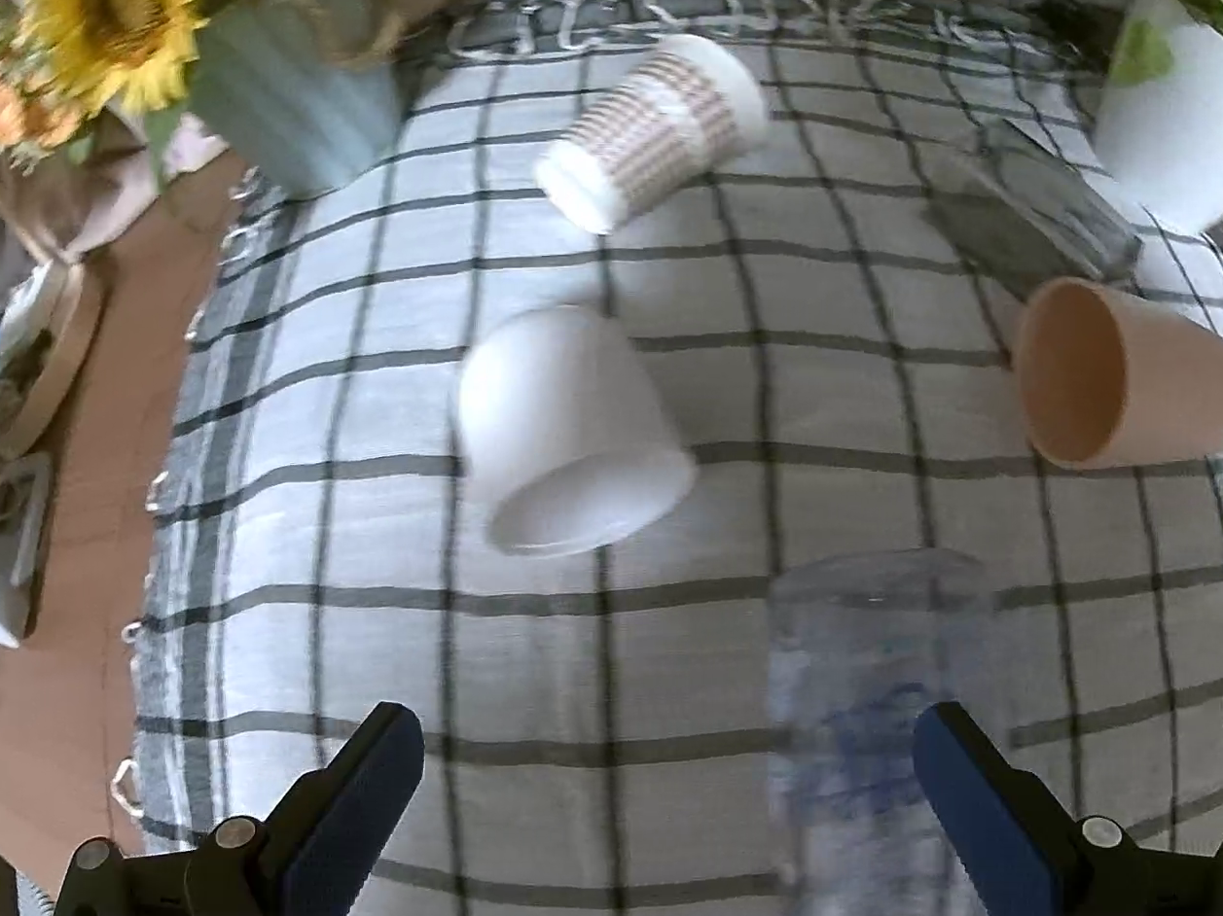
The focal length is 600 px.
### Looking from the bottom of the picture upward, is the patterned paper cup at (651, 129) seen earlier than the pink cup at (1123, 373)?
no

### If the white cup at (566, 432) were mistakenly moved to exactly where the sunflower vase is, would it shift to the right or left?
left

### If the sunflower vase stays put and the white cup at (566, 432) is nudged sideways toward it, is the white cup at (566, 432) nudged left or right?
left

